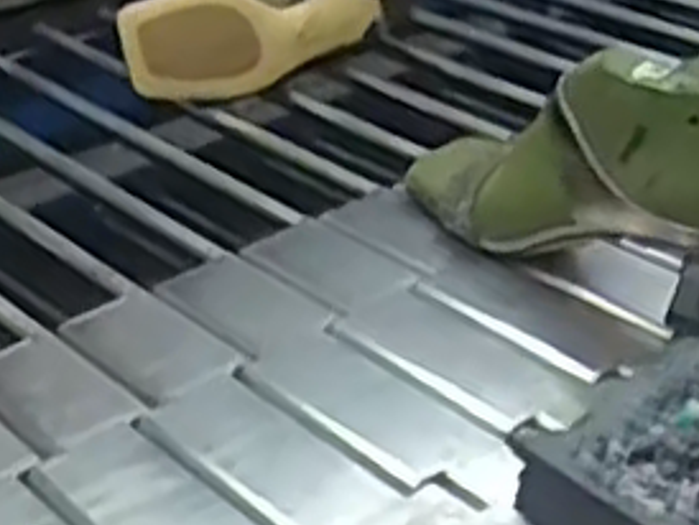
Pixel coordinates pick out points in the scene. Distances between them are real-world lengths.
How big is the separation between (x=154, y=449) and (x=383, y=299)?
18.6 centimetres

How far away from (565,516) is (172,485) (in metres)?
0.20

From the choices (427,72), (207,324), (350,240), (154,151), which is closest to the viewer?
(207,324)

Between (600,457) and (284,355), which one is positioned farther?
(284,355)

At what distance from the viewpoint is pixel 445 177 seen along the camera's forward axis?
86.1 cm

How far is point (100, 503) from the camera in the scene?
645 mm

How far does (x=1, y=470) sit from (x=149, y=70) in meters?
0.43

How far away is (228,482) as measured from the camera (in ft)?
2.16

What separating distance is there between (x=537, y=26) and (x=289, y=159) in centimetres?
33.5

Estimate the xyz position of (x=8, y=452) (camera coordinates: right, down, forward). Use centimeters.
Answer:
(-16.0, 9.0, 67.2)

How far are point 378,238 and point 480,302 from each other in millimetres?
86

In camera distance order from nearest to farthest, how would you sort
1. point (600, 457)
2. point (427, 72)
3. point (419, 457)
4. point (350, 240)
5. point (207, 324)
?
point (600, 457), point (419, 457), point (207, 324), point (350, 240), point (427, 72)

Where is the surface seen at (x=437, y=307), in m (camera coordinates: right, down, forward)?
(0.048, 0.025, 0.807)

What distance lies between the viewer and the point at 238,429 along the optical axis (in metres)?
0.69

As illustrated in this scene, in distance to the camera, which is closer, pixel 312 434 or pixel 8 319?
pixel 312 434

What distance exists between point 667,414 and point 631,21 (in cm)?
72.6

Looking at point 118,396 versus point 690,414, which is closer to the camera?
point 690,414

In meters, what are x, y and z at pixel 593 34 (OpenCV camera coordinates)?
(0.195, -0.184, 1.188)

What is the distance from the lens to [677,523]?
0.51m

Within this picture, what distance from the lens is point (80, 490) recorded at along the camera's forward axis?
65.2cm

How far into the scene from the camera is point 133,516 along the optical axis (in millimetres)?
636

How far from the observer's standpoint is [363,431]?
0.69 meters

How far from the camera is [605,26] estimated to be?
1.22 meters
